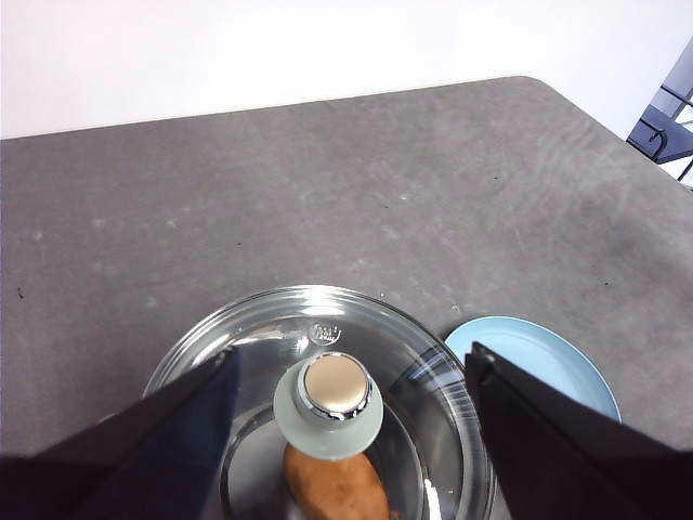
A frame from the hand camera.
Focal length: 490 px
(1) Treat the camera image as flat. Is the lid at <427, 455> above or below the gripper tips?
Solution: below
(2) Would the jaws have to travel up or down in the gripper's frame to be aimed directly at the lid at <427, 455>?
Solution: down
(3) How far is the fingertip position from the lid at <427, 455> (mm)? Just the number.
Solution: 287
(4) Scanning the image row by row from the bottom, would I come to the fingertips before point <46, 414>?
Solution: no
